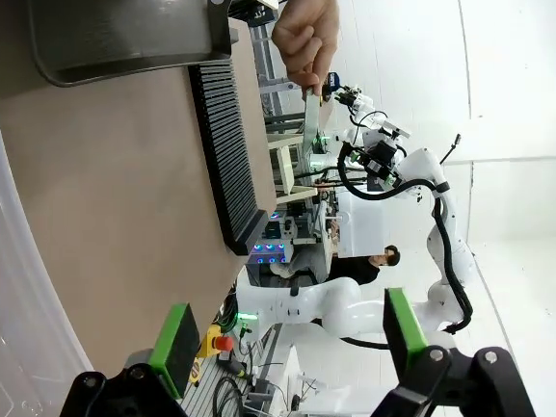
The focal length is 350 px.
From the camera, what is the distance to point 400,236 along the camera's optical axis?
465.6 centimetres

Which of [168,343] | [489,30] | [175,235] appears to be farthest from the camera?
[489,30]

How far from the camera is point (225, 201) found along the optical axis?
70.3cm

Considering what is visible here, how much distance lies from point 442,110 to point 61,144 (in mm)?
4437

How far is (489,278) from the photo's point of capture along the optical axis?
12.443 feet

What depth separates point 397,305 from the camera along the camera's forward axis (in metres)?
0.124

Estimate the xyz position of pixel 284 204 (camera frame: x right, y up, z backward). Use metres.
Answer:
(0.055, 0.032, -2.869)

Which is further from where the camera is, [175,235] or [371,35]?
[371,35]

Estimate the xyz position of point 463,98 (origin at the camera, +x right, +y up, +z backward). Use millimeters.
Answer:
(2316, 1371, -3810)

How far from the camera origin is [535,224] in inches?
165.67

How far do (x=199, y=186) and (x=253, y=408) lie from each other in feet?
2.911

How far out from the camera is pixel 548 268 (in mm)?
3590

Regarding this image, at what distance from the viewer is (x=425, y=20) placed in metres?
3.529

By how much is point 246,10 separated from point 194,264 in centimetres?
232.6

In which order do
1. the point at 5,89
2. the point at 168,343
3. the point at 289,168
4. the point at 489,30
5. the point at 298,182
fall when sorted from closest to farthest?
the point at 168,343 < the point at 5,89 < the point at 289,168 < the point at 298,182 < the point at 489,30

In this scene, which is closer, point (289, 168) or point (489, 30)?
point (289, 168)

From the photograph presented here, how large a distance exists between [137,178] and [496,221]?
5121 millimetres

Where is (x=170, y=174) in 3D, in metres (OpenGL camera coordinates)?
(-0.174, 0.054, -0.544)

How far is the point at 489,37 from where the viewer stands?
3.395 m

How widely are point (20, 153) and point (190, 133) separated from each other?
1.199ft

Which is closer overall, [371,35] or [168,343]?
[168,343]

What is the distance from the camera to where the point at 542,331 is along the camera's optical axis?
9.023ft

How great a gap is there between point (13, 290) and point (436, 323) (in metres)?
1.003
